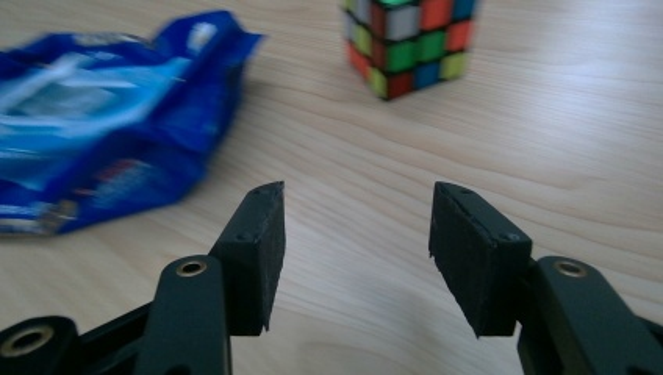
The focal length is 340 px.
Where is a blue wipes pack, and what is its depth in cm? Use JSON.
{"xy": [121, 100], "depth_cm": 17.9}
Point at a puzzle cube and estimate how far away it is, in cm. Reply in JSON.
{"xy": [405, 35], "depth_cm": 17.5}
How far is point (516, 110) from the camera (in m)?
0.188
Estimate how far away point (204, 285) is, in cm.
6.1
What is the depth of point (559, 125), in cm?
17.8
